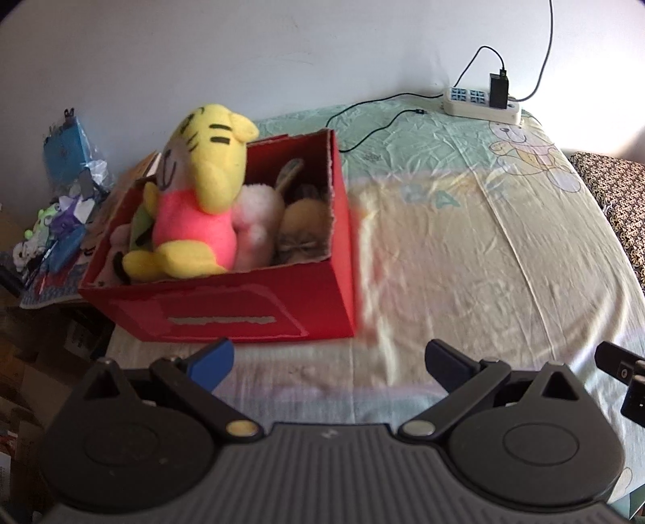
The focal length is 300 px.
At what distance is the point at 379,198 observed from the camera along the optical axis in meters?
0.416

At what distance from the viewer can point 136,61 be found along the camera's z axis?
0.493 meters

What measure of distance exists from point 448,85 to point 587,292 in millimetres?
551

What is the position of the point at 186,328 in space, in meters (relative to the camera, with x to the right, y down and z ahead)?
(-0.158, 0.066, 0.293)

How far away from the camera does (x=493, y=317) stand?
28.2cm

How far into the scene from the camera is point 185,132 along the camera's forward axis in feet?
0.715

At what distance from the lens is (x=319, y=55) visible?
536 mm

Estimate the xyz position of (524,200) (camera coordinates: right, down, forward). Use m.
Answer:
(0.278, -0.097, 0.364)

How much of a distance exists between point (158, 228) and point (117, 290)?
0.078 meters

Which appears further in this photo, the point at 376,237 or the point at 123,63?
the point at 123,63

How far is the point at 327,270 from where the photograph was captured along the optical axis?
21.0cm

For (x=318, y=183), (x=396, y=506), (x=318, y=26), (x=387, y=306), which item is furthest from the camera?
(x=318, y=26)

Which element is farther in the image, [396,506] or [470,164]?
[470,164]

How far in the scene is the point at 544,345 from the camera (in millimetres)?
249

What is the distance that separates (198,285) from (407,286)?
8.51 inches

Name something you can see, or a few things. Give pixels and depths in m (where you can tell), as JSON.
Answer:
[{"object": "red cardboard box", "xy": [258, 306], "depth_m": 0.250}, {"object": "white plush", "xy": [258, 218], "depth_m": 0.274}, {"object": "blue packet", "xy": [67, 149]}, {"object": "bed", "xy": [464, 250], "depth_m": 0.338}]

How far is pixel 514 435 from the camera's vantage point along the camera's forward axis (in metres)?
0.051

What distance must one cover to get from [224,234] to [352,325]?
0.473ft
